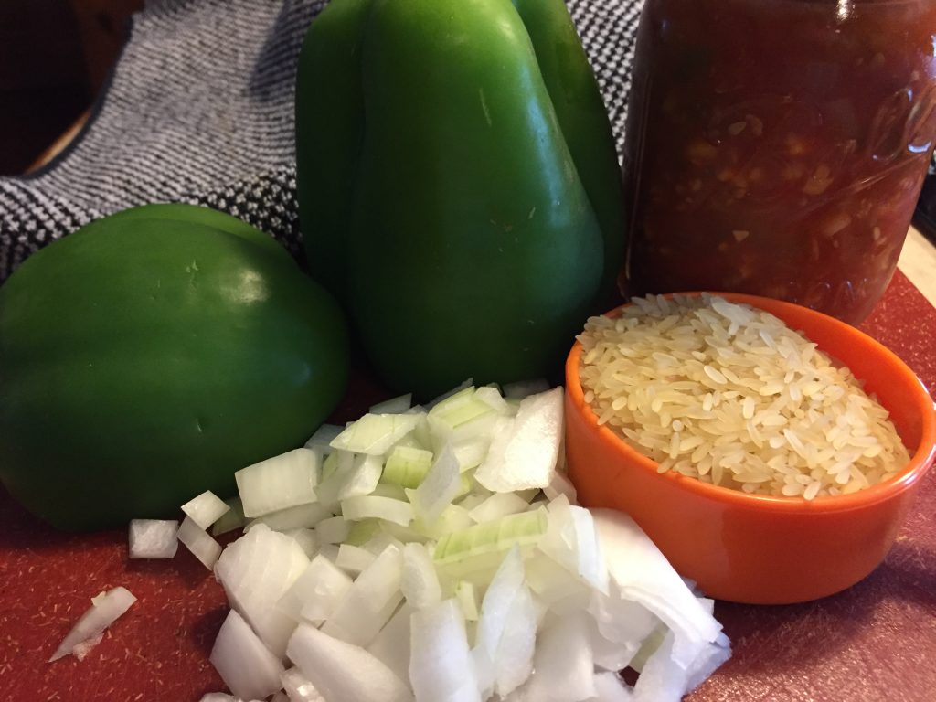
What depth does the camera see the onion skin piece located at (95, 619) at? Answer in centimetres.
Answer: Roughly 24.9 cm.
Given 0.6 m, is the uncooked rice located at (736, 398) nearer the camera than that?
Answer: Yes
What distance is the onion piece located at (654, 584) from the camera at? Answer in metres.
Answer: Looks like 0.236 m.
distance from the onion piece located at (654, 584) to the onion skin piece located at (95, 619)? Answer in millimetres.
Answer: The distance is about 117 mm.
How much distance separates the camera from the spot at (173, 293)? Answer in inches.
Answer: That's 10.4 in.
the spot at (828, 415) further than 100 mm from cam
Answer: Yes
